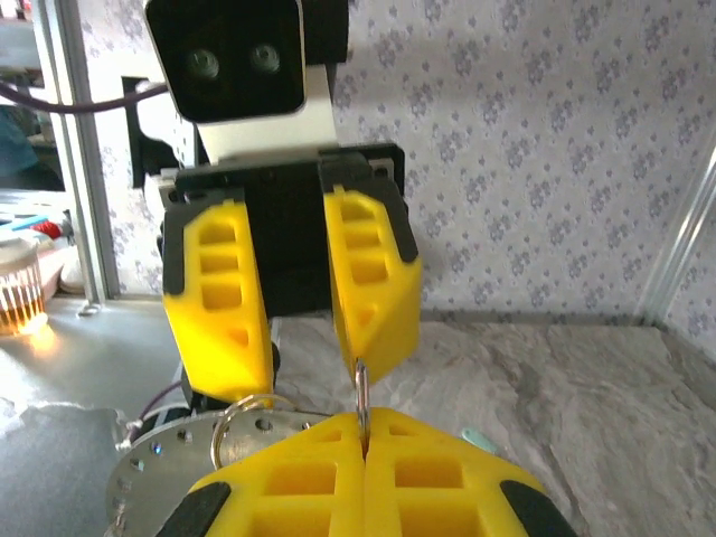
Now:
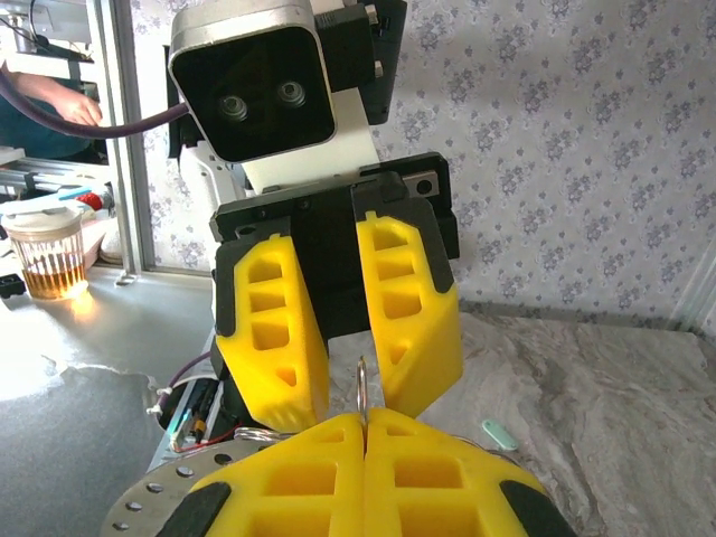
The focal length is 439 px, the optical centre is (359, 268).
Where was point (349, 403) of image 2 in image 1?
hidden
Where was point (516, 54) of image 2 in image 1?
[471, 68]
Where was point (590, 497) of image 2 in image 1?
[571, 497]
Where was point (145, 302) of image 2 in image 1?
[111, 332]
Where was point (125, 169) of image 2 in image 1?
[83, 194]
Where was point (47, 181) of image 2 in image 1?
[1, 211]
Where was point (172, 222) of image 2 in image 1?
[136, 247]
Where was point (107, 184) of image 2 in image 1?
[66, 211]
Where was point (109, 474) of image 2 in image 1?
[76, 520]
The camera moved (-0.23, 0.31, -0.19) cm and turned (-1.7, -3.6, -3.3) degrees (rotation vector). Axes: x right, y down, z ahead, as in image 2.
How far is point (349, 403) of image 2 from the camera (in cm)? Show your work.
In image 1: hidden, so can't triangulate
Depth ≈ 53.6 cm
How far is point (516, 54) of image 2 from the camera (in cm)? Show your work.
In image 1: (471, 68)
Lens distortion: small
With the camera's turn undone = (471, 68) rotated by (1.7, 3.6, 3.3) degrees = (515, 56)
Parallax in y = 56 - 54 = 2 px, too small to triangulate
Depth ≈ 62.6 cm
